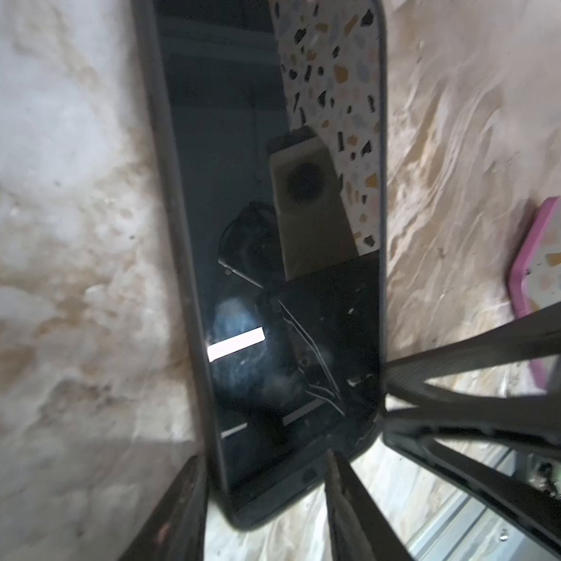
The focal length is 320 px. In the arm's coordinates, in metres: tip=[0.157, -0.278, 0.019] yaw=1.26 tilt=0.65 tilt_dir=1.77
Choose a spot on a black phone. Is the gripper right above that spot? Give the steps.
Black phone: at (267, 76)
Where the gripper would land: (249, 463)
Gap right in the image: about 0.008 m
Gap up in the image: about 0.106 m
Image right, in the arm's axes = (cos(yaw), sin(yaw)) = (cos(1.26), sin(1.26)) = (0.306, 0.952)
Image up, in the arm's axes = (-sin(yaw), cos(yaw)) = (-0.952, 0.306)
Move = gap right * image right + gap up * image up = 0.008 * (0.306, 0.952) + 0.106 * (-0.952, 0.306) = (-0.098, 0.040) m
New position = tip + move = (0.157, -0.278) + (-0.098, 0.040) = (0.059, -0.238) m
Distance to move = sqrt((-0.098)^2 + 0.040^2) = 0.106 m
Lined up (within 0.02 m)? 0.106 >= 0.02, so no
